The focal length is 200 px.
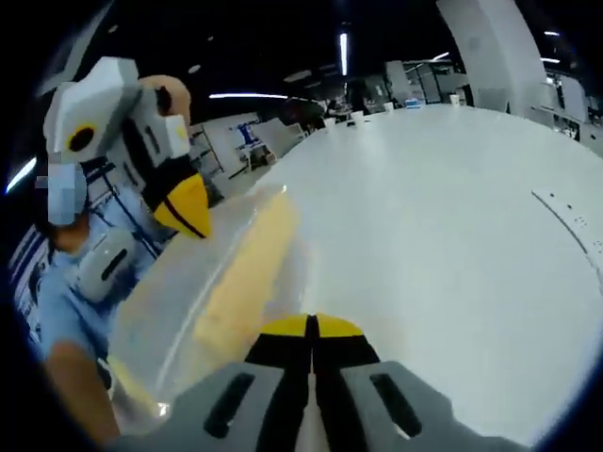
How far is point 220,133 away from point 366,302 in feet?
19.174

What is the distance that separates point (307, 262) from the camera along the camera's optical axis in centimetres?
20.5

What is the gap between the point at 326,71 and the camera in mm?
4194

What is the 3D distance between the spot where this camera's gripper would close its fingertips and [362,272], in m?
0.052

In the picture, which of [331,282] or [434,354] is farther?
[331,282]

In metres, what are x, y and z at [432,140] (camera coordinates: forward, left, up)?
(0.398, -0.303, 0.221)

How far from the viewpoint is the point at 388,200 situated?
0.810 feet

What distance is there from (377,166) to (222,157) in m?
5.239

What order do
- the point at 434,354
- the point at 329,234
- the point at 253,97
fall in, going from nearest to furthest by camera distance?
1. the point at 434,354
2. the point at 329,234
3. the point at 253,97

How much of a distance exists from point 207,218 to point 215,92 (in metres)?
5.350

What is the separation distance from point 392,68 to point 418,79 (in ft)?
2.465

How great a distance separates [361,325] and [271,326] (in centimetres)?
6.8

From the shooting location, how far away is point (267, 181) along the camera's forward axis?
23.15 inches

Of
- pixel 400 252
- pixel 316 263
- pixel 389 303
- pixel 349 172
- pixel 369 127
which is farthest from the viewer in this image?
pixel 369 127

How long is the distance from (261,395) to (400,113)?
1.413 metres

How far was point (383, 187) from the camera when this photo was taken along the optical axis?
0.279m

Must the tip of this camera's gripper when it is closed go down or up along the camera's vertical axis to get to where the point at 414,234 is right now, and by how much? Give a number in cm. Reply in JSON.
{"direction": "up", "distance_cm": 5.0}

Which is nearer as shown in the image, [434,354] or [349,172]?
[434,354]

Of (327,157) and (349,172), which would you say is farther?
(327,157)

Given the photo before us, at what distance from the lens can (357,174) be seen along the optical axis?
362 mm

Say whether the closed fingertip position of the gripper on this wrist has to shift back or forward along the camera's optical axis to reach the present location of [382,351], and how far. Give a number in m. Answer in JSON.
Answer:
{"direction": "back", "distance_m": 0.026}

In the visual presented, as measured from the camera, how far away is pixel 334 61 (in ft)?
12.861

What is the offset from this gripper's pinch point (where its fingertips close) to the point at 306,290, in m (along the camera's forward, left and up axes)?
(0.044, 0.017, 0.000)

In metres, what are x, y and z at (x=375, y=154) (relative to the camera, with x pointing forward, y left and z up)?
(0.431, -0.149, 0.174)

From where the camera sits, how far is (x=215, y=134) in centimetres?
451.1

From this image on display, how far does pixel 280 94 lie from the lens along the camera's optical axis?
16.671 ft

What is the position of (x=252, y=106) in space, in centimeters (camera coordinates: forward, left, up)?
(515.1, 186.1, 379.4)
